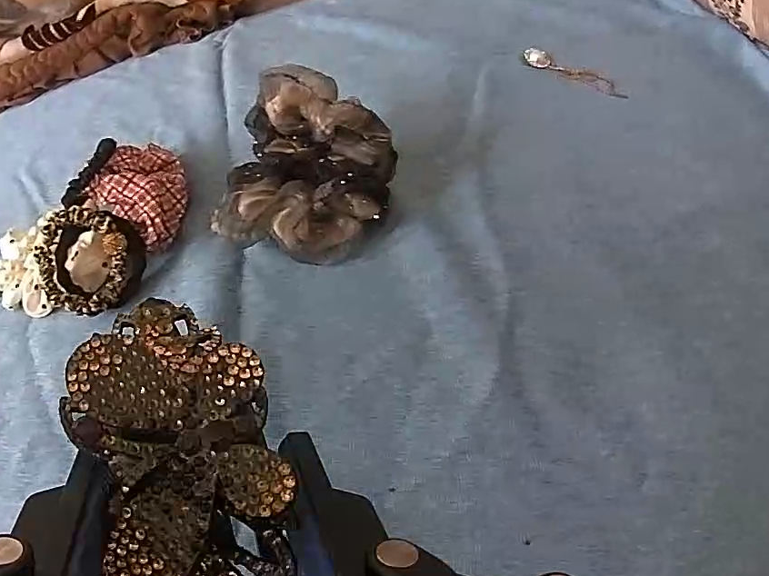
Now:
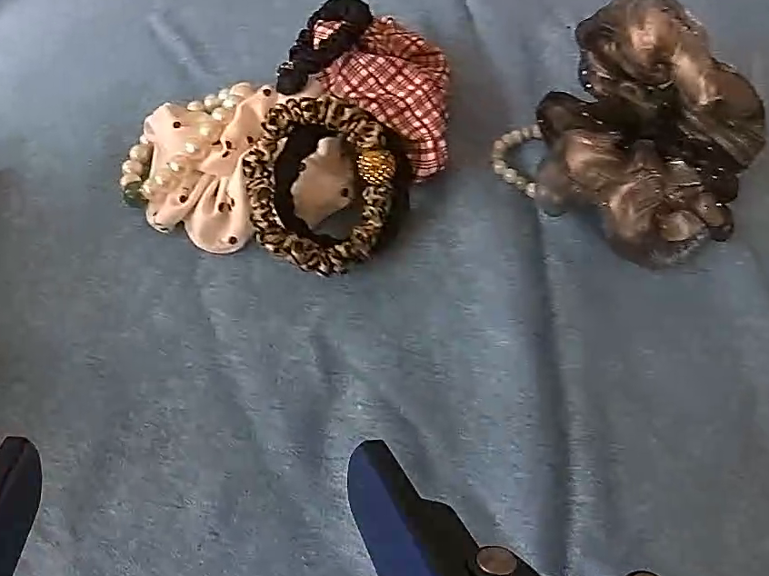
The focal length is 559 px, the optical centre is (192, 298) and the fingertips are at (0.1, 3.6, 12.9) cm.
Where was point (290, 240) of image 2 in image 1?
[63, 296]
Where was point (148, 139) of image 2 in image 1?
[2, 253]
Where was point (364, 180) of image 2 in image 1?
[107, 253]
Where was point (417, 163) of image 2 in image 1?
[145, 235]
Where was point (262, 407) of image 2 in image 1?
[53, 398]
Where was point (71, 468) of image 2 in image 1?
out of view
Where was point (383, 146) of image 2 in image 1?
[113, 230]
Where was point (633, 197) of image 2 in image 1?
[287, 218]
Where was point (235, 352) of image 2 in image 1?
[43, 370]
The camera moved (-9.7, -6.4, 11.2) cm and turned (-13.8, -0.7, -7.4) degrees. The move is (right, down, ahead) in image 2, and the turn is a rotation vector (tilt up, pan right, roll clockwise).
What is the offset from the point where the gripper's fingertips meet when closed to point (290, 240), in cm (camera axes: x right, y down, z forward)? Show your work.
Match in image 1: (63, 296)
Lens distortion: small
With the camera's turn undone = (63, 296) rotated by (13.8, 0.7, 7.4) degrees = (76, 142)
Shift in x = 76 - 290 = -214 px
Pixels from centre = 76 - 192 = -116 px
Depth = (focal length · move right - pixels from centre · move ahead) / shift = (559 · (-9.7) - (-116) · 11.2) / (-214) = (-5422.3 - (-1299.2)) / (-214) = -4123.1 / (-214) = 19.3 cm
Right of the camera = (x - centre x) · depth / focal length = (290 - 192) · 19.3 / 559 = 3.4 cm
Down from the camera = (y - centre y) · depth / focal length = (240 - 298) · 19.3 / 559 = -2.0 cm
Offset = (right, down, depth) - fingertips = (3.4, -2.0, 19.3) - (0.1, 3.6, 12.9) = (3.3, -5.6, 6.4) cm
Would closing now pinch that exact spot? no
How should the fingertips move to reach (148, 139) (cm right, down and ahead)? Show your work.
Match in image 1: (2, 253)
Lens distortion: too large to triangulate
Estimated depth ≈ 24.1 cm
Right of the camera ≈ -2.0 cm
Down from the camera ≈ -7.1 cm
Offset = (right, down, depth) - fingertips = (-2.0, -7.1, 24.1) - (0.1, 3.6, 12.9) = (-2.1, -10.7, 11.2) cm
Would closing now pinch that exact spot? no
